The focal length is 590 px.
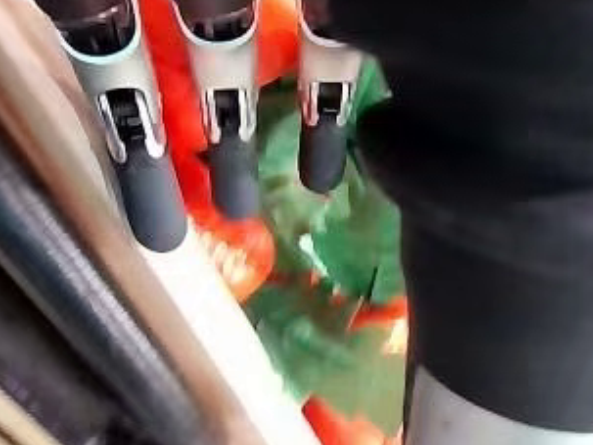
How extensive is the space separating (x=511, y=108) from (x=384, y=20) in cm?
1.5

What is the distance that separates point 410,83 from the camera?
63mm

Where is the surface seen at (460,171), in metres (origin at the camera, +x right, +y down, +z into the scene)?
(0.017, -0.005, 0.063)

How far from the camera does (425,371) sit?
8.3 cm

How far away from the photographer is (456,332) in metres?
0.075

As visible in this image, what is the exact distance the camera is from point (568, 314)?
0.065 metres

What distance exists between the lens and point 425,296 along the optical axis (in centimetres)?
7.7

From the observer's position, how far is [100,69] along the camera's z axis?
0.407 ft

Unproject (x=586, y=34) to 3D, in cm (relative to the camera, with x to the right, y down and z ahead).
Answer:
(2.4, -1.5, 5.2)

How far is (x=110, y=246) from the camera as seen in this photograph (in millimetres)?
164

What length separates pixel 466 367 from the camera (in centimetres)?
7.6

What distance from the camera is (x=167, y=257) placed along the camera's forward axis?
0.170m

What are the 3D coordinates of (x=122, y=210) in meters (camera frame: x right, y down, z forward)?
(-0.044, -0.003, 0.154)

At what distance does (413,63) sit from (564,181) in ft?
0.061
